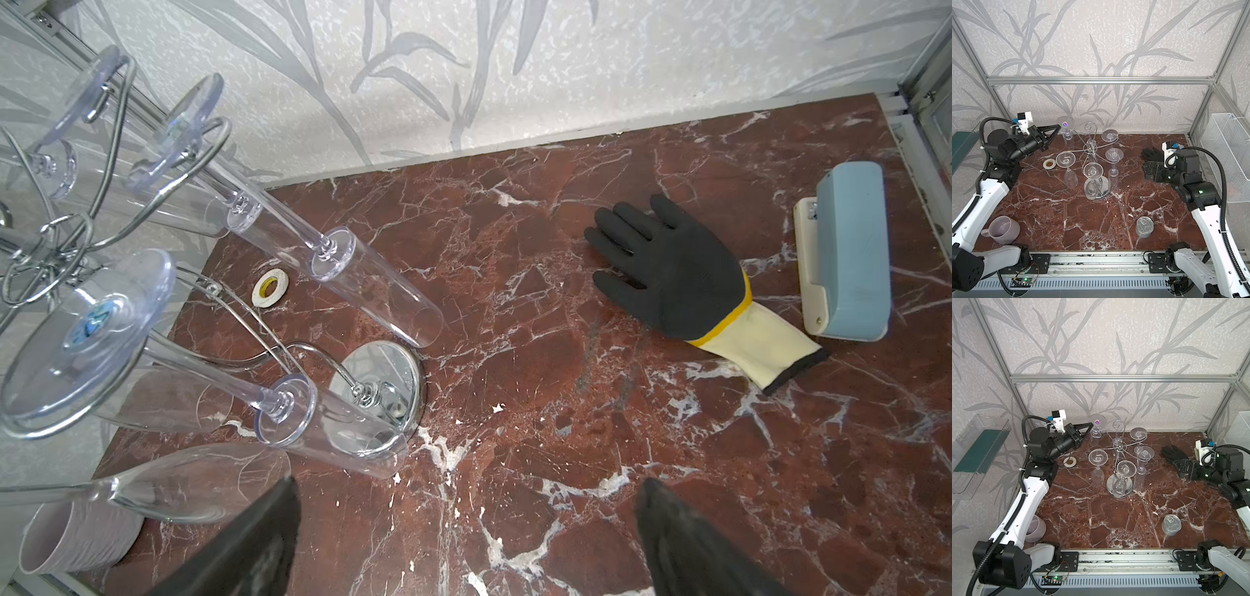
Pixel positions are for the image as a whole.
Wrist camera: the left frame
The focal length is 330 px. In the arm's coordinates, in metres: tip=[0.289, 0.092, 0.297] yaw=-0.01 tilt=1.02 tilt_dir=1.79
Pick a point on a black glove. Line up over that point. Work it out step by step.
Black glove: at (670, 274)
Going straight down, the gripper lands at: (563, 499)
Error right in the image ≈ 0.143 m
Error up in the image ≈ 0.190 m
Image right, in the arm's axes = (cos(yaw), sin(yaw)) = (cos(-0.01), sin(-0.01)) = (1.000, -0.010)
Image up, in the arm's axes = (-sin(yaw), cos(yaw)) = (0.010, 1.000)
Move = error right × image right + error up × image up = 0.143 × (1.000, -0.010) + 0.190 × (0.010, 1.000) = (0.145, 0.189) m
Goal = tip + move = (0.289, 0.092) + (0.145, 0.189) = (0.434, 0.281) m
Length of the move = √(0.145² + 0.189²) = 0.238 m
Already lined up (within 0.02 m)? 0.238 ≥ 0.02, so no
